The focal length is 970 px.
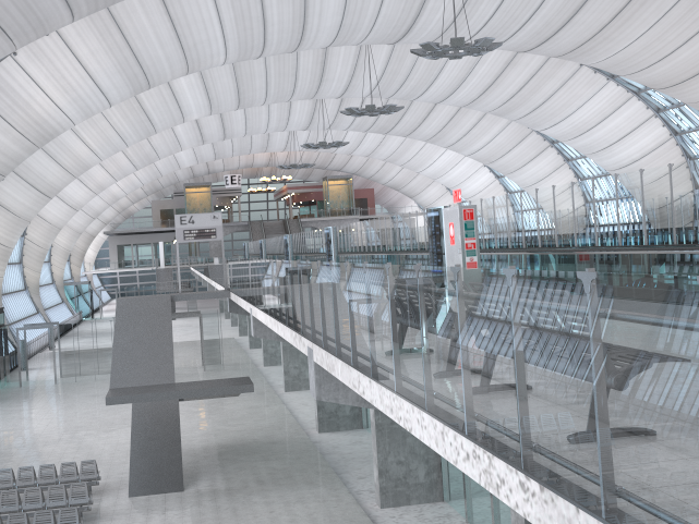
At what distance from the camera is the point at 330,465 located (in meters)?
28.0

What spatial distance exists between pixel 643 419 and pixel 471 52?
39.5 m

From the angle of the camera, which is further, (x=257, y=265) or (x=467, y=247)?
(x=257, y=265)

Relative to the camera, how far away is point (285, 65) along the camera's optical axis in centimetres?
6208

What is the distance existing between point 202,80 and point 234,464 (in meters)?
37.5

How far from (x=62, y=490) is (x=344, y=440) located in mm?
10321

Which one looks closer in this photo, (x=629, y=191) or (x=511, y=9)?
(x=629, y=191)

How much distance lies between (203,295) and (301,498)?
8.87 meters

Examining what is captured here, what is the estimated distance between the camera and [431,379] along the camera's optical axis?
22.2ft

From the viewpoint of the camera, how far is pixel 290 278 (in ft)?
47.7

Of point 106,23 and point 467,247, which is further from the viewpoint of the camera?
point 106,23

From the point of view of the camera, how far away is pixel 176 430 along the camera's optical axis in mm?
28660

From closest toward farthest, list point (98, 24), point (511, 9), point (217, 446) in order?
point (217, 446)
point (98, 24)
point (511, 9)

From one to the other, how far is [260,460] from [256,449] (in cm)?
161

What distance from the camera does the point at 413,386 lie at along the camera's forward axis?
7.29 m

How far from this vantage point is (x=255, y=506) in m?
23.8

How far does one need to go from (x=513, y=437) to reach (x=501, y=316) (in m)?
0.64

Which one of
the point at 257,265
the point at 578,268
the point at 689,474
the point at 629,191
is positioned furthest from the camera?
the point at 257,265

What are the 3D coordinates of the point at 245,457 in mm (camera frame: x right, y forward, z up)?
(-3133, 29488, -5896)

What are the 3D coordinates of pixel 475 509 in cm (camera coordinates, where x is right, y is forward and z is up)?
(272, 2102, -532)

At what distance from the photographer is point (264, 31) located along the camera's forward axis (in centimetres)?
4577

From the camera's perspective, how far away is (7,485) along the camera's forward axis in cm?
2563

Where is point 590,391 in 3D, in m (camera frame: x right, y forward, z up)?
(1.03, 4.15, -0.55)
